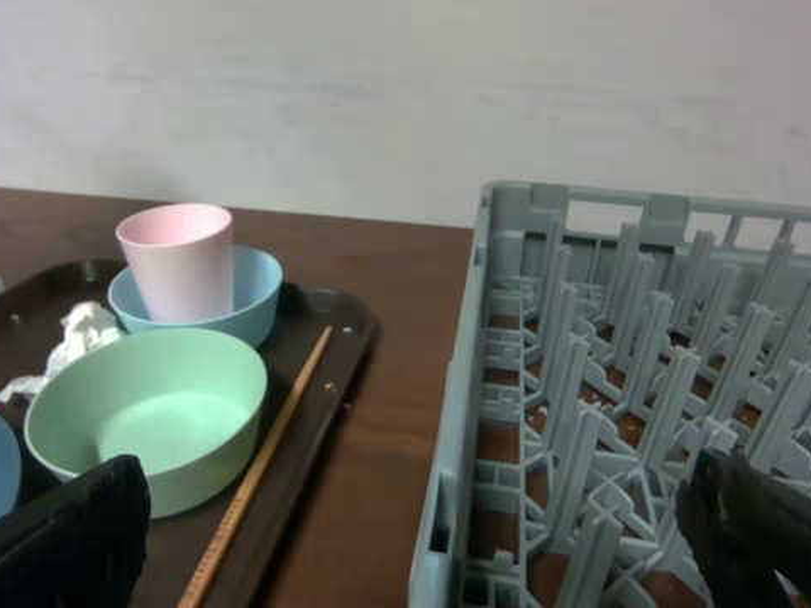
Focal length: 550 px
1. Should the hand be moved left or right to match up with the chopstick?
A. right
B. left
B.
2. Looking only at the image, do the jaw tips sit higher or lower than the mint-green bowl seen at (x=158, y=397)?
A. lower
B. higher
A.
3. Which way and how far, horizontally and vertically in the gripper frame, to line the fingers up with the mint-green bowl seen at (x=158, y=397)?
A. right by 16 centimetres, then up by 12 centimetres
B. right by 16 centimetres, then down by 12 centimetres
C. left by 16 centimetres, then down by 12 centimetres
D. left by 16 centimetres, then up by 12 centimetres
C.
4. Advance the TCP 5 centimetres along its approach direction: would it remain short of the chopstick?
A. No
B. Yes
B.
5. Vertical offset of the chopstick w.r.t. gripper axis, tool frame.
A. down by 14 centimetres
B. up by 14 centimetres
A.
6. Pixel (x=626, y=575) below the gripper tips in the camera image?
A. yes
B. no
A.
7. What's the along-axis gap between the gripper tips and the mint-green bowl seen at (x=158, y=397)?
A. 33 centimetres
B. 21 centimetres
B.
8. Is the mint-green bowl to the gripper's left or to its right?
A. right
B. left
B.
